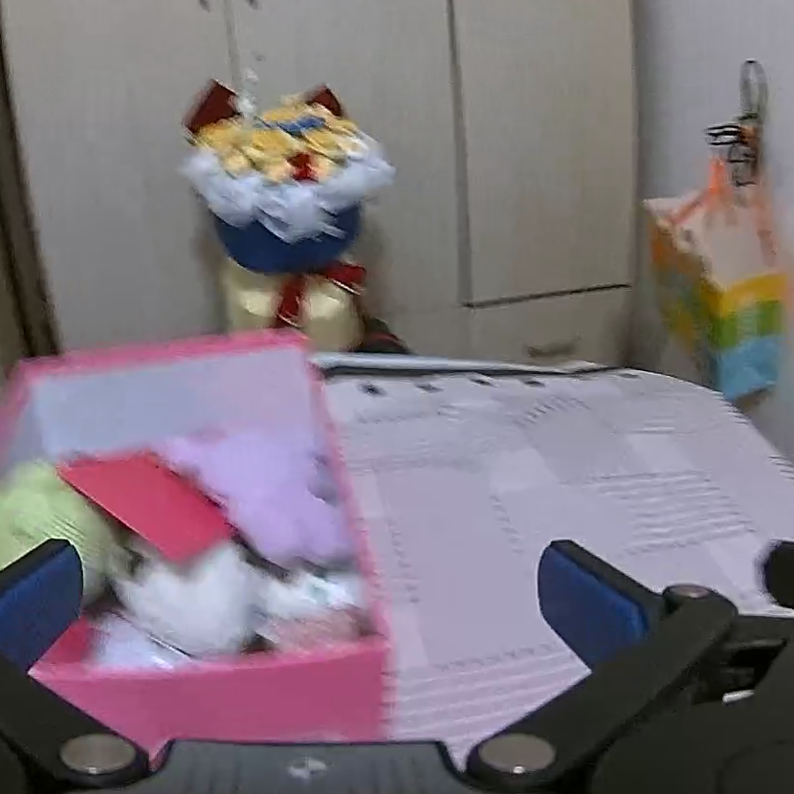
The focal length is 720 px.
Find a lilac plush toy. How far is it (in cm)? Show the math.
Location: (271, 477)
Endpoints: (221, 433), (348, 559)
Size in pixels = √((348 - 221)² + (559 - 433)²) = 179 px
Actual size ≈ 10.4 cm
Distance from the camera = focal length · actual size / size in pixels = 720 · 10.4 / 179 = 41.8 cm
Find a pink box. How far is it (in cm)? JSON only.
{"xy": [132, 396], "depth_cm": 50.1}
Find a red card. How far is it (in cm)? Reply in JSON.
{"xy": [164, 508], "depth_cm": 36.8}
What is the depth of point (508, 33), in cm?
103.6
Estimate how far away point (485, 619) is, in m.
0.39
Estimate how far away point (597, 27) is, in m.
1.04
